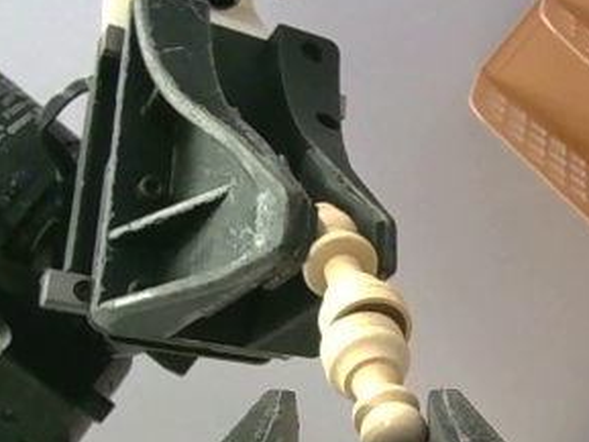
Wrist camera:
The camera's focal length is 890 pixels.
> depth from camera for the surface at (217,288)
19.7 centimeters
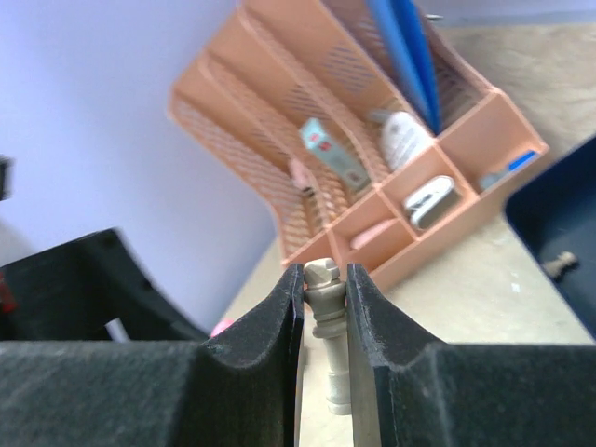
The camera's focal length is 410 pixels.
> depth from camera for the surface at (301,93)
63.9 centimeters
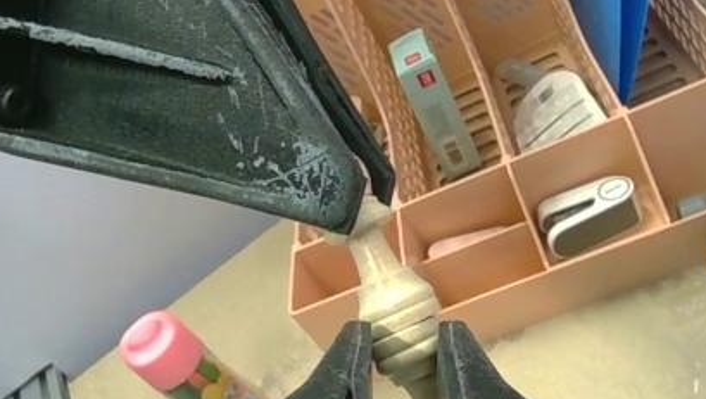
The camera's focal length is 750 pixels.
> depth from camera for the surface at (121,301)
75.1 centimeters
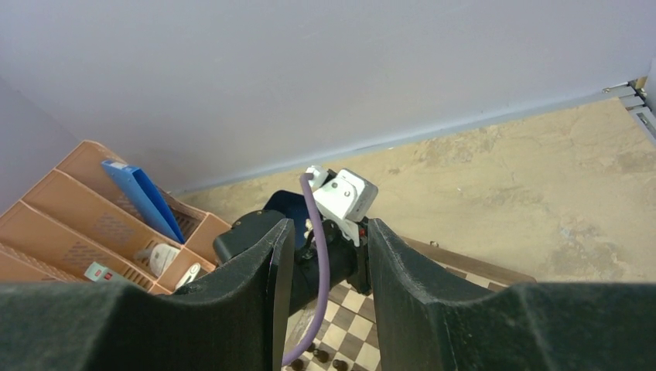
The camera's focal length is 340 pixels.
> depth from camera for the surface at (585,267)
44.3 centimeters
